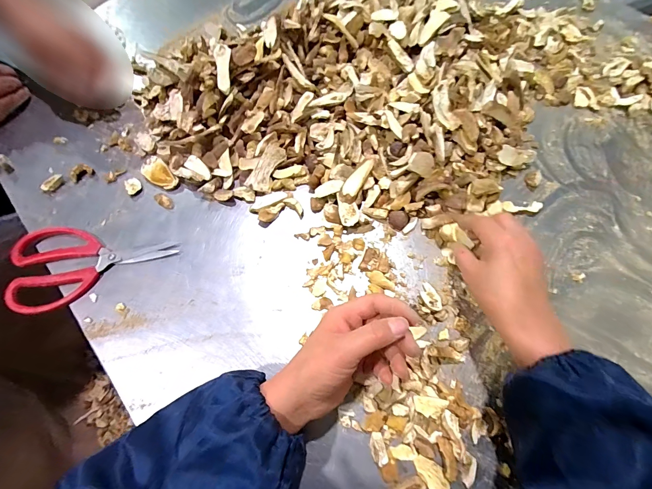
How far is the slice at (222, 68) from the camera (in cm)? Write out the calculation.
Endpoints: (222, 43), (222, 92)
Actual size ~ 6.7 cm
Apparent size = 92 - 43 = 49 px
Focal length ~ 310 px
Depth = focal length * actual size / apparent size = 310 * 6.7 / 49 = 42.4 cm
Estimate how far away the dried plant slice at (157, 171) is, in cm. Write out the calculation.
Endpoints: (146, 160), (173, 189)
Actual size ~ 5.5 cm
Apparent size = sqrt((173 - 146)**2 + (189 - 160)**2) = 40 px
Depth = focal length * actual size / apparent size = 310 * 5.5 / 40 = 42.6 cm
